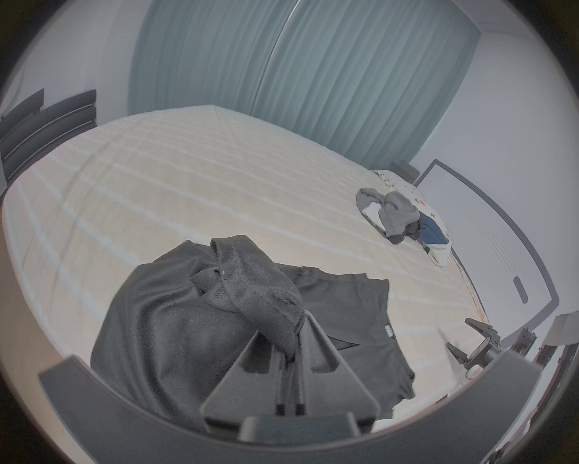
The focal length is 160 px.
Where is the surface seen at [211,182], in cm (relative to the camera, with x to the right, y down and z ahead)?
(-16.7, -10.8, 30.5)

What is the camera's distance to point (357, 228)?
0.409 metres

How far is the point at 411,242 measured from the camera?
0.525 metres

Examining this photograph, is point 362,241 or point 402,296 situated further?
point 362,241

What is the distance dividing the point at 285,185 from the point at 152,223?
0.319m

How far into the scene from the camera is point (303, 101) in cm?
111.5

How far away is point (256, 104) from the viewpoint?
114.3 centimetres

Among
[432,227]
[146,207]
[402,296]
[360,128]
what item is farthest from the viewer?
[360,128]

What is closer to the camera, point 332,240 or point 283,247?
point 283,247

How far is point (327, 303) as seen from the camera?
0.690 feet

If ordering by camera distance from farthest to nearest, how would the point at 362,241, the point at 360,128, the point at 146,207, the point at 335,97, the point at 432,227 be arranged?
1. the point at 360,128
2. the point at 335,97
3. the point at 432,227
4. the point at 362,241
5. the point at 146,207

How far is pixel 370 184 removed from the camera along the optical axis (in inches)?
33.14

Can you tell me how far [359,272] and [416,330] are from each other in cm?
18.9

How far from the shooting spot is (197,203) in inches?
9.92

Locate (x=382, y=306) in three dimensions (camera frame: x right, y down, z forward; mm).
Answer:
(164, 129, 232)

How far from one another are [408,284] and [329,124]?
56.83 inches

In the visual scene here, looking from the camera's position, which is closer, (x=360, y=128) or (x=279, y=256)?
(x=279, y=256)

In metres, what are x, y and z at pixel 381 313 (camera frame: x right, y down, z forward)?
(0.156, 0.136, 0.224)

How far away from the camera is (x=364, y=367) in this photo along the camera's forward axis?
14.8 centimetres

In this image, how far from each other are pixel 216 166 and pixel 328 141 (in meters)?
1.339

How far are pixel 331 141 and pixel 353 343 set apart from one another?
158.4cm

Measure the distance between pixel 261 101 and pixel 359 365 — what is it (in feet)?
5.539

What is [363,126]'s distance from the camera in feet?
3.971
